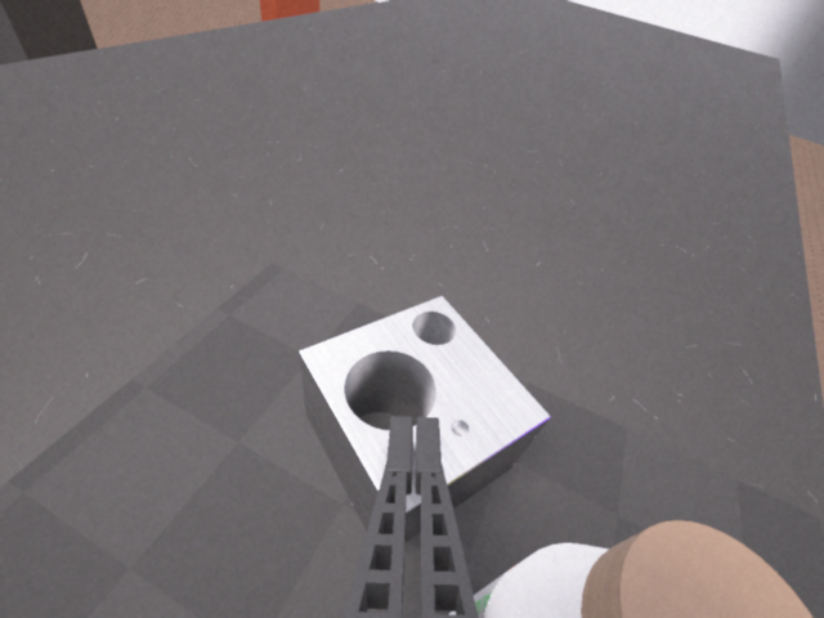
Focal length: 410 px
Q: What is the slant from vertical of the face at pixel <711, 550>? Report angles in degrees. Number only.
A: 90
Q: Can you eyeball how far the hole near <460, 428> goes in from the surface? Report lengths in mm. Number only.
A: 10
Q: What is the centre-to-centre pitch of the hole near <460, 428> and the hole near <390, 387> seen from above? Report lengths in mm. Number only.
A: 31
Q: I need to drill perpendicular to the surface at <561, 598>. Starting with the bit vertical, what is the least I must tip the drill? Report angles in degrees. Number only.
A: 73
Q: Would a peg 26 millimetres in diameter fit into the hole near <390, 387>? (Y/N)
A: Y
